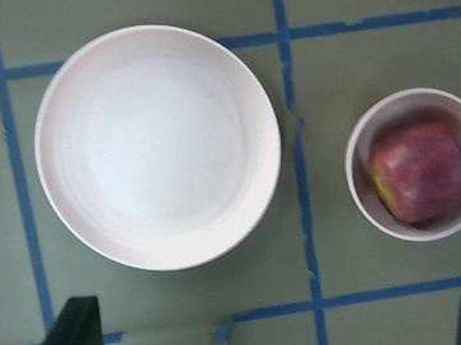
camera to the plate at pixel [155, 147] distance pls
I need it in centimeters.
49.9 cm

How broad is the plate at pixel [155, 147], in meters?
0.197 m

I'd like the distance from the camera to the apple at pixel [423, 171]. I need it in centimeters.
45.1 cm

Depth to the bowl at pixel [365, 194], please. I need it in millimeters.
485 mm

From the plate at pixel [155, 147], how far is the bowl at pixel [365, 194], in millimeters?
178 mm

